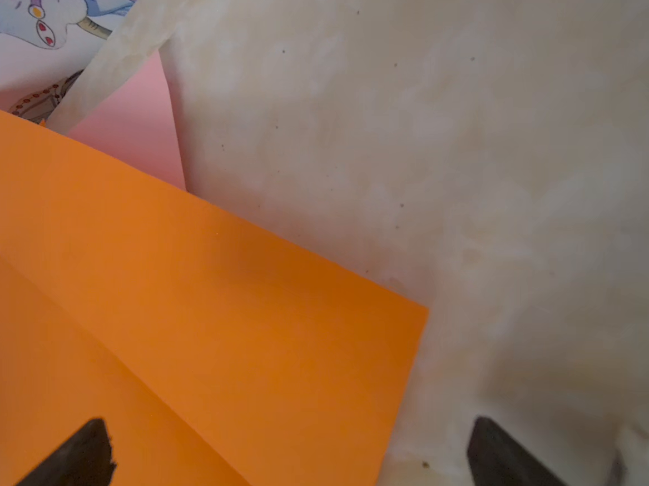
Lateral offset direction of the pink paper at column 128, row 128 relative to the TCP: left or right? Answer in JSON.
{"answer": "left"}
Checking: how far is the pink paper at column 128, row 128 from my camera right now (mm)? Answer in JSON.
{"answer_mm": 196}
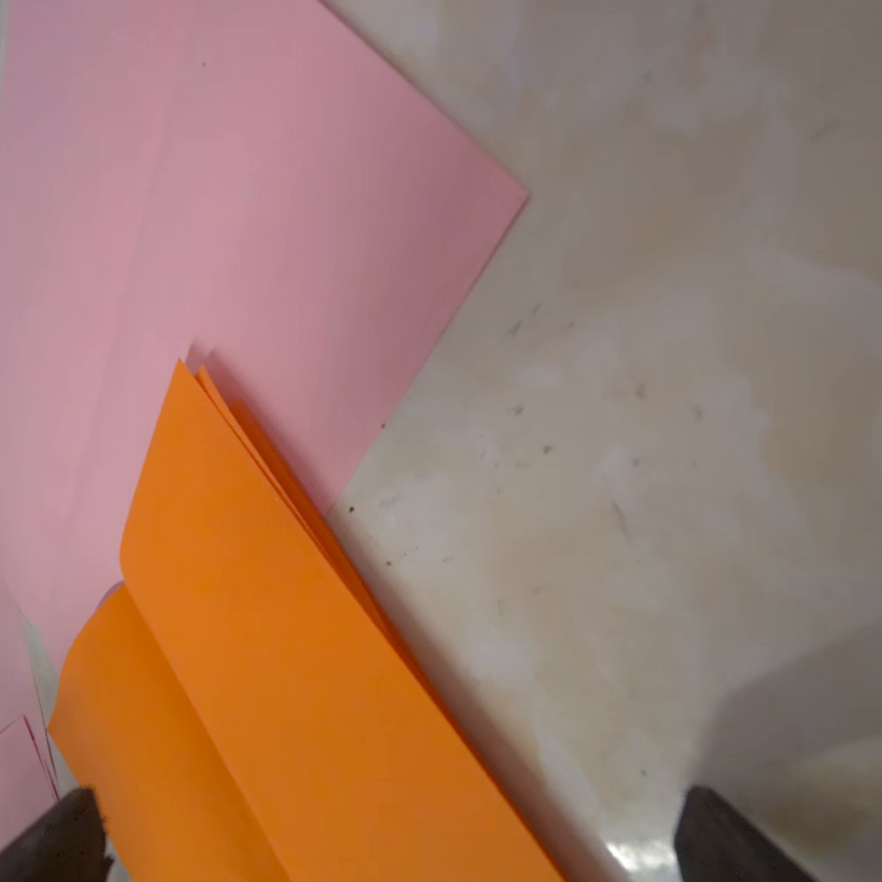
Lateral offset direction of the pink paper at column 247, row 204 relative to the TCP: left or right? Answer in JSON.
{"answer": "left"}
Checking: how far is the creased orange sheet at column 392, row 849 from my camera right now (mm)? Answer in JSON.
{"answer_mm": 145}
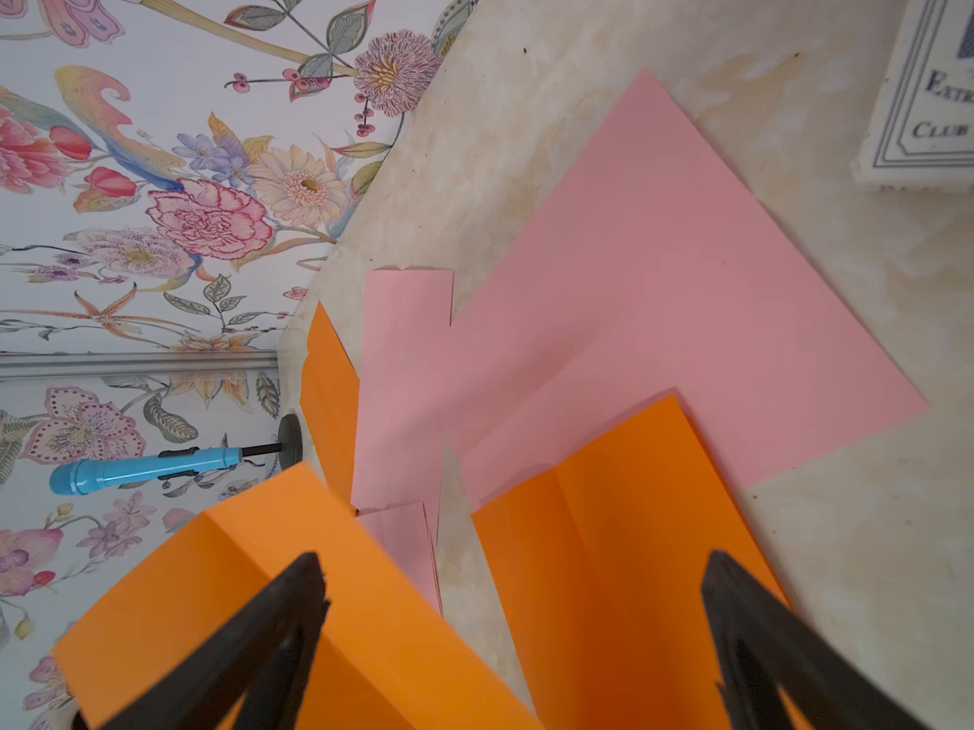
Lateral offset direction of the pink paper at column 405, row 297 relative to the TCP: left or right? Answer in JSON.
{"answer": "left"}
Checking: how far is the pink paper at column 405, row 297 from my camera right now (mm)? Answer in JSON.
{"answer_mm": 455}
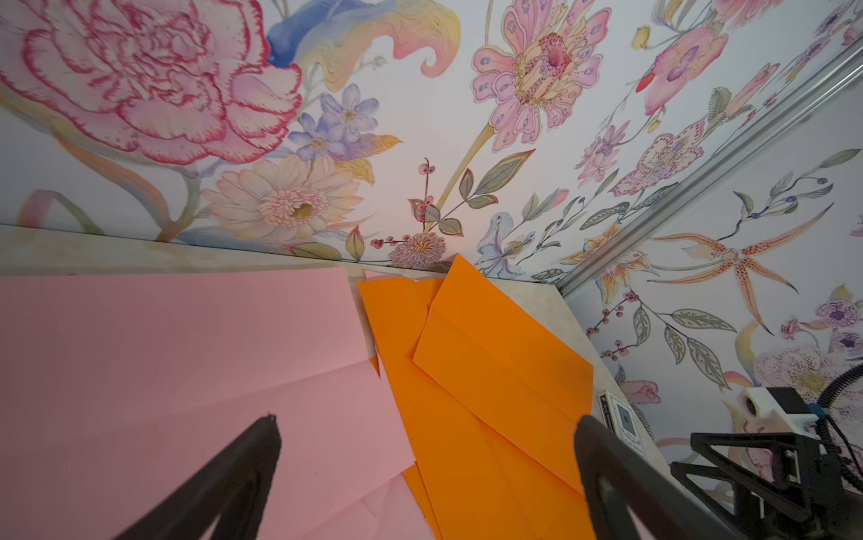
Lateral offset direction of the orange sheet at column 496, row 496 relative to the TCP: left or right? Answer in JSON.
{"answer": "right"}
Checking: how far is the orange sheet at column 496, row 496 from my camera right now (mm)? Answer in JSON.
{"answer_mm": 304}
